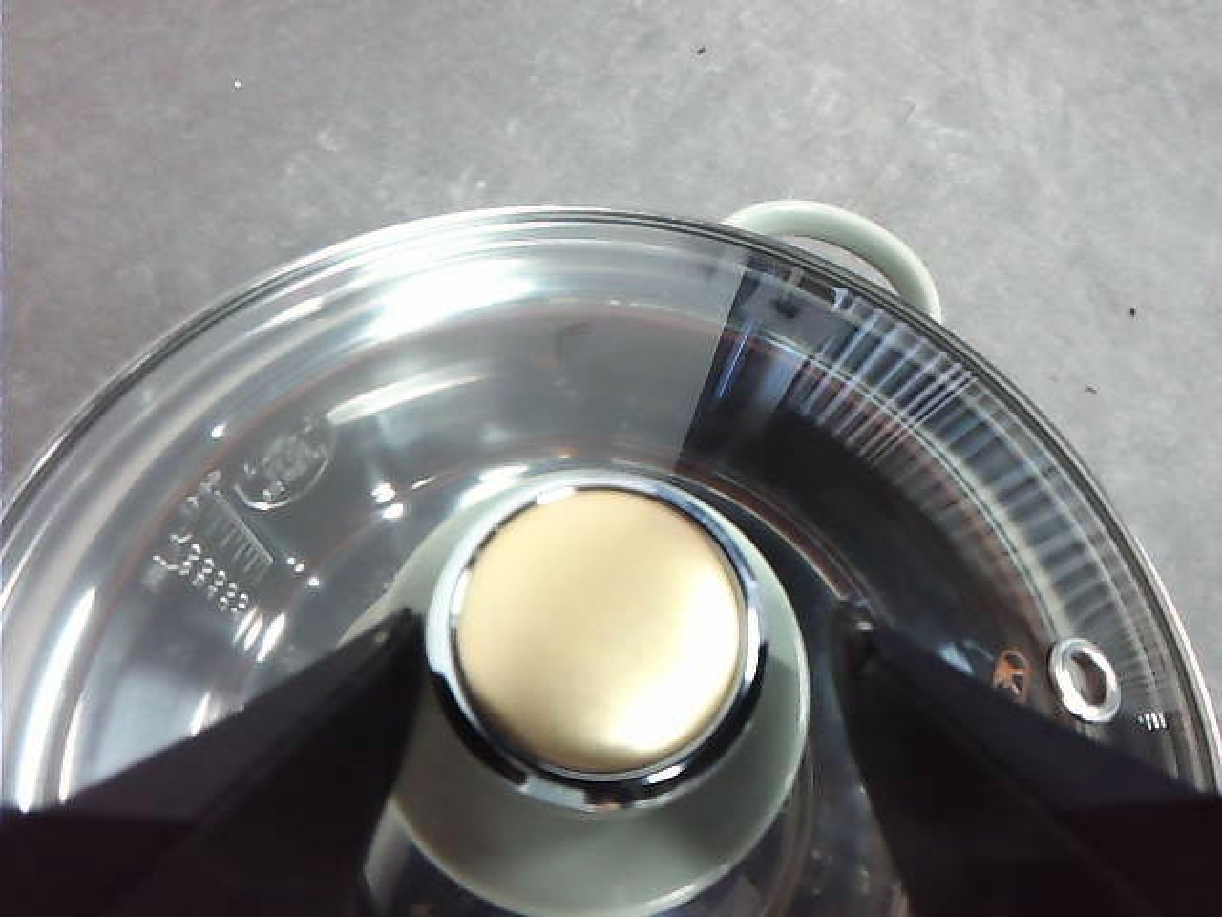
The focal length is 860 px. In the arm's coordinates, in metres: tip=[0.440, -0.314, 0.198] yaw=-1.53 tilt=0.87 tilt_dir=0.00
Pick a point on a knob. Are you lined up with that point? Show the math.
Knob: at (602, 633)
Spot straight below the gripper: (624, 634)
Error right in the image ≈ -0.003 m
Error up in the image ≈ -0.004 m
Image right, in the arm's axes = (cos(yaw), sin(yaw)) = (cos(-1.53), sin(-1.53)) = (0.041, -0.999)
Image up, in the arm's axes = (-sin(yaw), cos(yaw)) = (0.999, 0.041)
Move = error right × image right + error up × image up = -0.003 × (0.041, -0.999) + (-0.004) × (0.999, 0.041) = (-0.004, 0.003) m
New position = tip + move = (0.440, -0.314) + (-0.004, 0.003) = (0.436, -0.311) m
Distance to move = √((-0.004)² + 0.003²) = 0.005 m
Lined up (within 0.02 m)? 0.005 < 0.02, so yes
